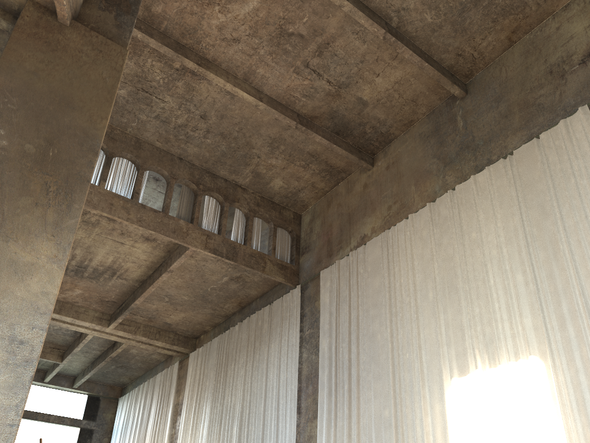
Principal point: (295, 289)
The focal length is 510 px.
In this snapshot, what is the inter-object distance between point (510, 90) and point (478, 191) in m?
2.39

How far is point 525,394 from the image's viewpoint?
8.33 meters

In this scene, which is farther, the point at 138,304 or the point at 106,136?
the point at 138,304

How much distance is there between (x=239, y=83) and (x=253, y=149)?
7.93 feet

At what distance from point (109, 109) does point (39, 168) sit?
1.15 meters

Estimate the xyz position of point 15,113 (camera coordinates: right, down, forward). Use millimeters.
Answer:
(-2650, -1666, 4796)

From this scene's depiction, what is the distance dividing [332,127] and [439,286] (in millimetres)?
5549

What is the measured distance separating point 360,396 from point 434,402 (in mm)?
2224

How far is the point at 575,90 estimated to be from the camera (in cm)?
956

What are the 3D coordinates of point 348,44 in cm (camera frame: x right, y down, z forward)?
(120, -551, 1139)

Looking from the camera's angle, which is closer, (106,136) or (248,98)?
(248,98)

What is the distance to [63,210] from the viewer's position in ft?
15.5

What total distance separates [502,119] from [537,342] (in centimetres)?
516

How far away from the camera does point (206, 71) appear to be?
11726 mm

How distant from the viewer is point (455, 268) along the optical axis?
10.4 meters

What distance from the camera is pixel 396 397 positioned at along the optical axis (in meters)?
10.7

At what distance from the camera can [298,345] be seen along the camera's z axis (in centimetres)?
1444

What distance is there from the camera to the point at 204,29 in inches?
440

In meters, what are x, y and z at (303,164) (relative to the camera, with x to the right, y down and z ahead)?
(0.25, -3.69, 14.85)

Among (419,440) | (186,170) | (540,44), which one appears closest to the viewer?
(419,440)

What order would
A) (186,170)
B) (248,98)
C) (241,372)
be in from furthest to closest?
1. (241,372)
2. (186,170)
3. (248,98)

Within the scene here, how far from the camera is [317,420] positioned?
1290 cm

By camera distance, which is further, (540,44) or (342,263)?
(342,263)
